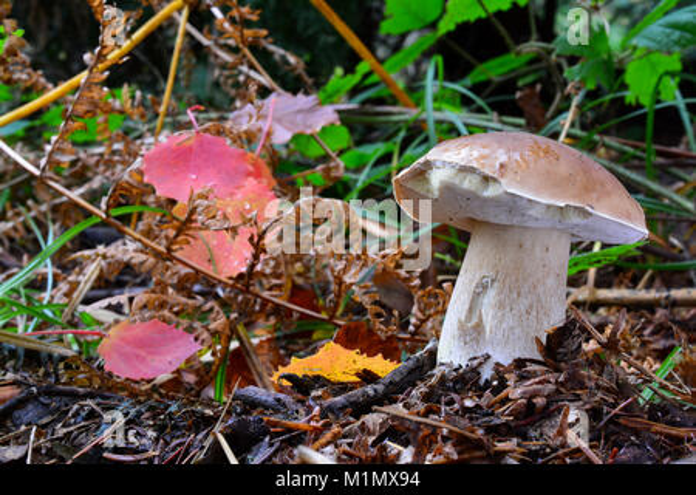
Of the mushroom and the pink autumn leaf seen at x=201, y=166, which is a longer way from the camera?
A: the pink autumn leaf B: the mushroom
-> A
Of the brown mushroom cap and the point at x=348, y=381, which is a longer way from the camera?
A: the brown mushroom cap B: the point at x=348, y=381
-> B
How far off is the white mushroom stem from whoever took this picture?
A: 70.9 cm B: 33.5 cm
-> B
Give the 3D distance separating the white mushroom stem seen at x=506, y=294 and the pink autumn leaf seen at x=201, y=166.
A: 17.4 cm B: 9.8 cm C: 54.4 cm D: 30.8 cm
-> A
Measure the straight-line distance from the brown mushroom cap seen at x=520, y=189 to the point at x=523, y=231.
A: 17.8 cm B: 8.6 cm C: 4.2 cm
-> C
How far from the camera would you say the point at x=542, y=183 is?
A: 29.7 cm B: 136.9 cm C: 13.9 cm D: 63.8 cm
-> A
